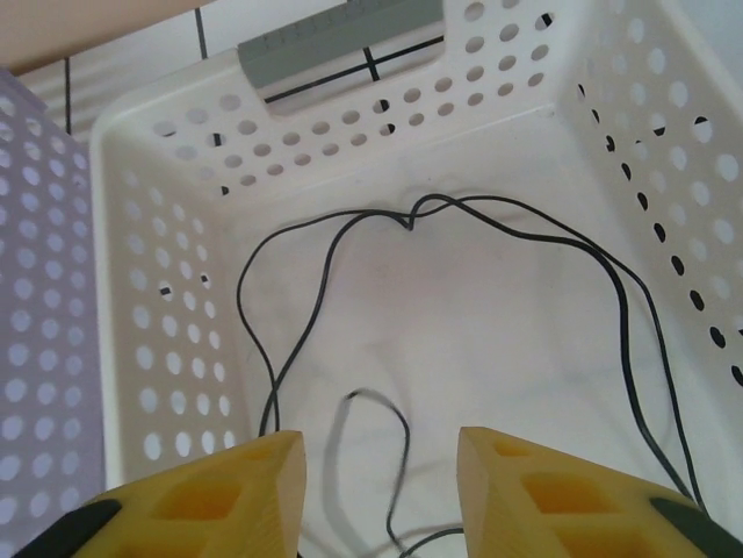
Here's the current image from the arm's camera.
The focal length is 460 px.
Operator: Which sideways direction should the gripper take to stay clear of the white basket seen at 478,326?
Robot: left
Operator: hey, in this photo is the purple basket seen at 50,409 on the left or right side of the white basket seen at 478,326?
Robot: left
